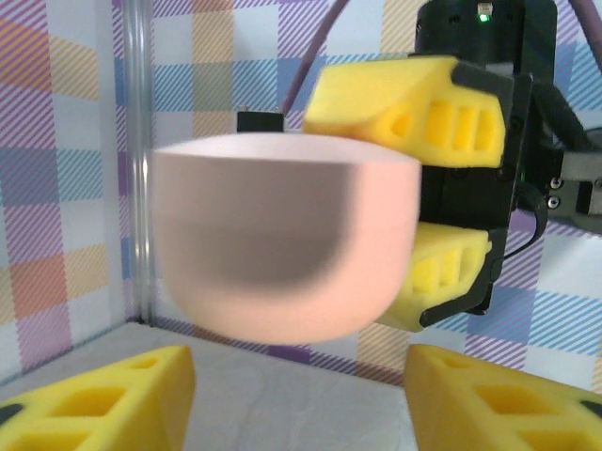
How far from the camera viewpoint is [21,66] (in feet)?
1.771

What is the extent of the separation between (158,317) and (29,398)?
0.815 meters

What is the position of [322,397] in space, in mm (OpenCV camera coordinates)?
(39, 251, 539)

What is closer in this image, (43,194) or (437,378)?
(437,378)

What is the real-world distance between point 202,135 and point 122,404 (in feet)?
2.308

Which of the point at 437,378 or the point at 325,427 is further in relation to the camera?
the point at 325,427

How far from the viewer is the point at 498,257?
0.125 meters

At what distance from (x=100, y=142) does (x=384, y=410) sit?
2.172ft

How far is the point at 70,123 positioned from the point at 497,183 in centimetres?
68.8

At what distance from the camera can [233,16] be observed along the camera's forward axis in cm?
65.5

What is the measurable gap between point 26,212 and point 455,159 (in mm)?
661

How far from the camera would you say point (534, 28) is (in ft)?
0.643

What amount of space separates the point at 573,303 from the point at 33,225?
835 millimetres

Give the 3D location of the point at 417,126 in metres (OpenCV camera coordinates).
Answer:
(0.026, -0.022, 0.080)

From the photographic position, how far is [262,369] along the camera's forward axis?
606 mm

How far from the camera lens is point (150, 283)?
2.618ft

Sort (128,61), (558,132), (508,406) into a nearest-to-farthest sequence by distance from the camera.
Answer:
1. (508,406)
2. (558,132)
3. (128,61)

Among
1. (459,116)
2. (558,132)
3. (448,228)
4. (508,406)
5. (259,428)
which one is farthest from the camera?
(259,428)

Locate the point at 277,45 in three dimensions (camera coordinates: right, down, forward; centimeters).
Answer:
(-3.2, -31.4, 63.7)

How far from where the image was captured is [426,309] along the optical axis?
0.099 m

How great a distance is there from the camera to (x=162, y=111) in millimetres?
739

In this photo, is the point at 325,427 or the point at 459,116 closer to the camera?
the point at 459,116

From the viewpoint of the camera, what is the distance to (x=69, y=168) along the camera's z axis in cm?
62.9
